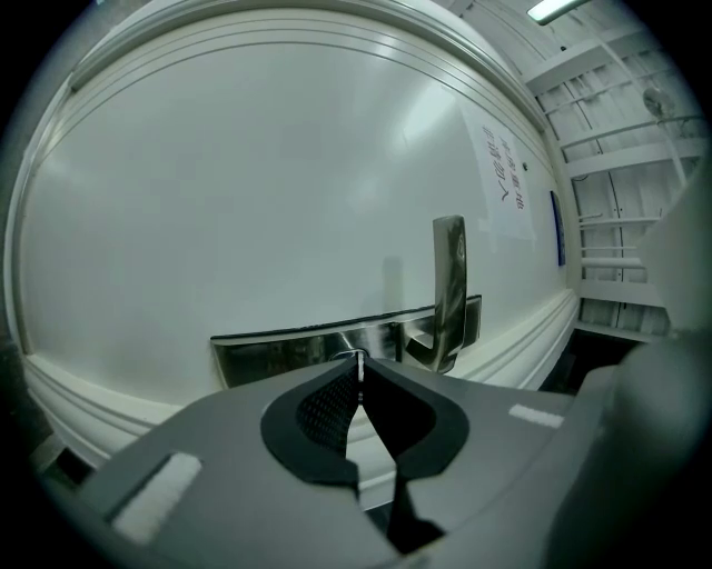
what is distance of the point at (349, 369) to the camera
approx. 9.1 cm

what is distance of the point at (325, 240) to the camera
approx. 14.5 cm

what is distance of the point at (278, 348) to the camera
approx. 12.5 cm

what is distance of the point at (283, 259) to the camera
approx. 13.5 cm

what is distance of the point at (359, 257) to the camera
approx. 15.6 cm

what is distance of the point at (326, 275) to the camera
approx. 14.7 cm

